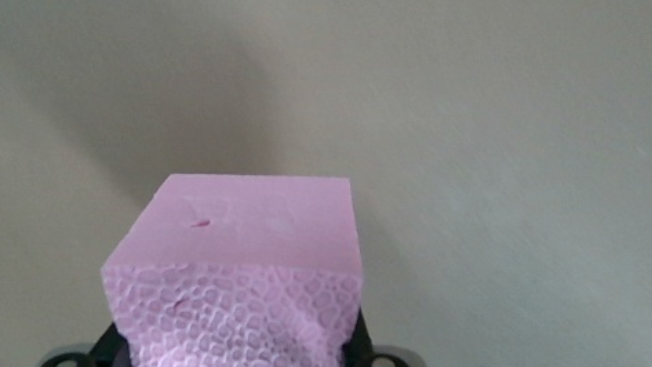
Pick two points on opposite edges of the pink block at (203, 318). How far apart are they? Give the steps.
True size ≈ 5.7 cm
Edge pixels: (113, 318), (356, 318)
Size in the image = 356 - 113 = 243 px
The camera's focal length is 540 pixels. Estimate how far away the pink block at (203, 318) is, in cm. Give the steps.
Distance = focal length × true size / size in the image = 540 × 5.7 / 243 = 12.7 cm
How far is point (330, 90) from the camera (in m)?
0.237
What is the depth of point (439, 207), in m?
0.246
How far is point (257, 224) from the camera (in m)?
0.139
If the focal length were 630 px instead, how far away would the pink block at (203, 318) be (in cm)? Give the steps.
Distance = focal length × true size / size in the image = 630 × 5.7 / 243 = 14.8 cm
